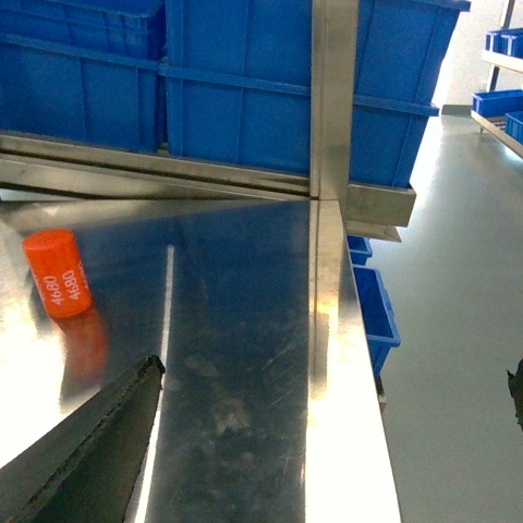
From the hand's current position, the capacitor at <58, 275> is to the left.
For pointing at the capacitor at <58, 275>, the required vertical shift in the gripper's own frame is down.
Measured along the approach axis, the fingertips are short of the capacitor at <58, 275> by 11.6 in.
